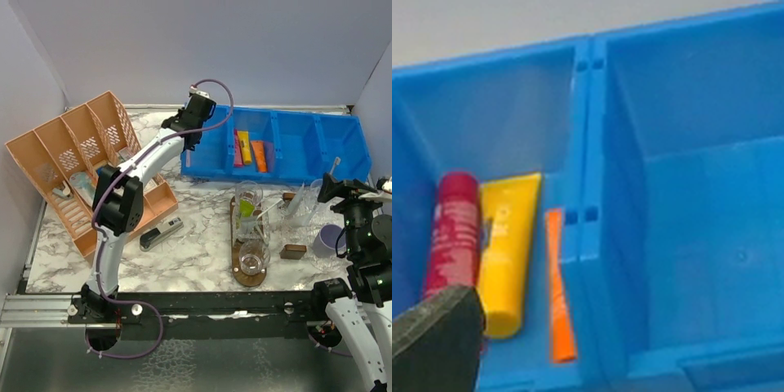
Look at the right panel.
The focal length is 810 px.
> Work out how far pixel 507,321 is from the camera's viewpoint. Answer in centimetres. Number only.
51.7
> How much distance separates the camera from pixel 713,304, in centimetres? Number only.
51.9
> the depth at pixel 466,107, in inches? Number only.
23.3
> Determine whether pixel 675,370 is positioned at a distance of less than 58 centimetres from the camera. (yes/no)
yes
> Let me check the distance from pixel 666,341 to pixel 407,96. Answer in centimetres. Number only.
25.4
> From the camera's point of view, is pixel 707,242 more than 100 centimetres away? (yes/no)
no
